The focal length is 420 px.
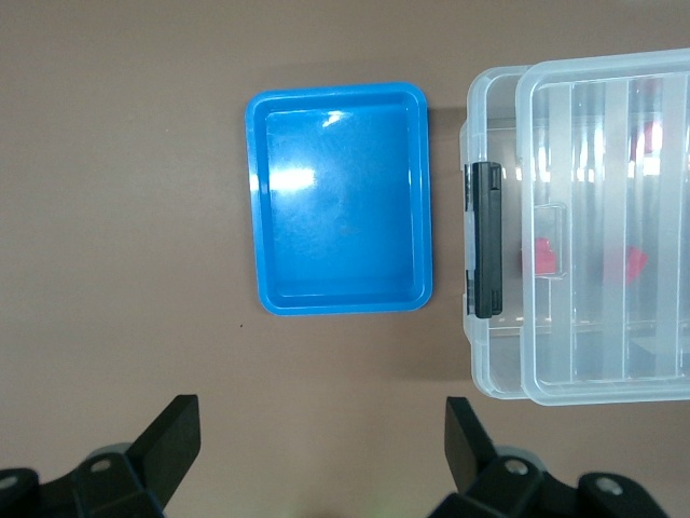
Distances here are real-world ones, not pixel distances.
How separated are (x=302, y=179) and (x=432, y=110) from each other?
0.723ft

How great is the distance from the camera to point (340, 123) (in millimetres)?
628

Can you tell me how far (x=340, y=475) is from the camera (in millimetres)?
700

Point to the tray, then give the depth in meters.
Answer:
(487, 239), 0.474 meters

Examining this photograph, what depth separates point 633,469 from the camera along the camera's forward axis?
0.683 m

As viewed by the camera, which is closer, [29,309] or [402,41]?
[402,41]

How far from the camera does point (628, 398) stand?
49.5 cm

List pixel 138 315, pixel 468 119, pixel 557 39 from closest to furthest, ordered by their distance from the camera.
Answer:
pixel 468 119 → pixel 557 39 → pixel 138 315

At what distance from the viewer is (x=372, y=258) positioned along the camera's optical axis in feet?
2.134

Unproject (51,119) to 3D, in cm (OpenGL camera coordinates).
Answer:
(-45.9, 22.3, -64.0)

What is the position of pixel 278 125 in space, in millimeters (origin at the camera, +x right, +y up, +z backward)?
(-105, 208, -630)

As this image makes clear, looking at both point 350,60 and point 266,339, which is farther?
point 266,339

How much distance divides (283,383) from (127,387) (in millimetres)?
261

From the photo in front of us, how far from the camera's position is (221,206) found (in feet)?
2.129

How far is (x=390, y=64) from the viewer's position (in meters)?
0.613

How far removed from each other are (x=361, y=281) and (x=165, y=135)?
0.376 meters

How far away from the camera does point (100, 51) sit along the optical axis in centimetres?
62.5

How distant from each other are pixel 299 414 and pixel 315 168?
39.9cm
